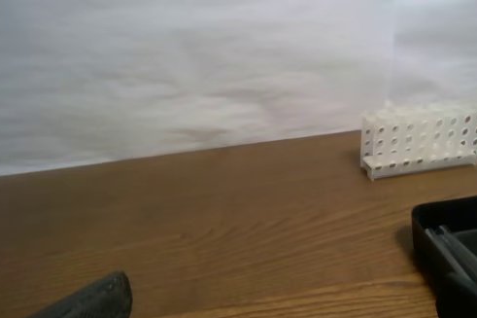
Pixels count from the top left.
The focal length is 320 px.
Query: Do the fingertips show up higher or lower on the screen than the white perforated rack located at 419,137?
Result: Lower.
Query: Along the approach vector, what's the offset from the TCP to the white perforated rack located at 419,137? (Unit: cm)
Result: 37.7 centimetres.
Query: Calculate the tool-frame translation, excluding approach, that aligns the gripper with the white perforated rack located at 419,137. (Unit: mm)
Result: Right: 192 millimetres, then down: 81 millimetres.
